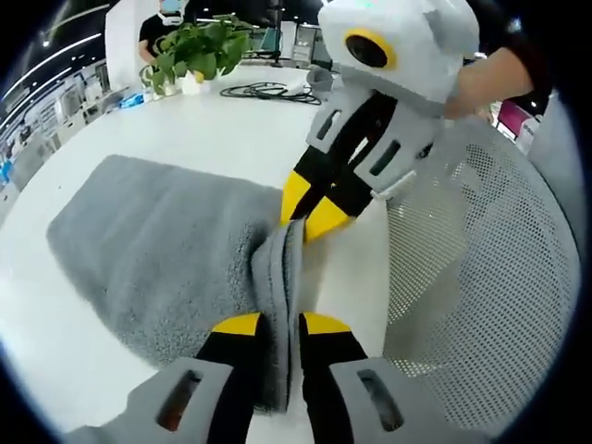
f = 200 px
Q: Range to the grey towel located at 157,250?
[A] 92 mm [B] 135 mm [C] 293 mm [D] 199 mm
A: B
Q: Check whether point 151,258 lies at a greater depth than point 264,117.
[A] Yes [B] No
A: B
Q: What's the z-distance of point 141,265 from the camera?
[A] 250 mm [B] 509 mm [C] 123 mm [D] 1036 mm
A: C
Q: Quick one: depth of point 135,223?
[A] 265 mm [B] 475 mm [C] 148 mm
A: C
